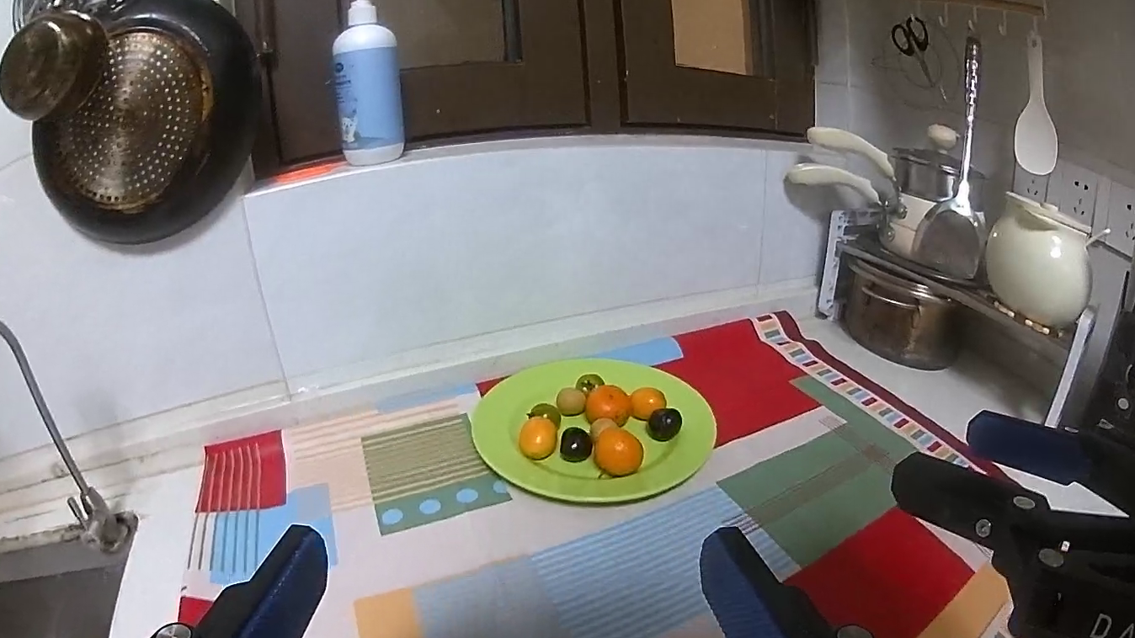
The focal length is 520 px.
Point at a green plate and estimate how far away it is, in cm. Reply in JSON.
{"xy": [498, 417], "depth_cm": 48.1}
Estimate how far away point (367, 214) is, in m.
0.43
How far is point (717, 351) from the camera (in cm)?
58.1
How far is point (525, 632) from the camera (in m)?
0.30
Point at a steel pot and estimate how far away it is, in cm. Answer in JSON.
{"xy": [900, 319], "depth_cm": 51.8}
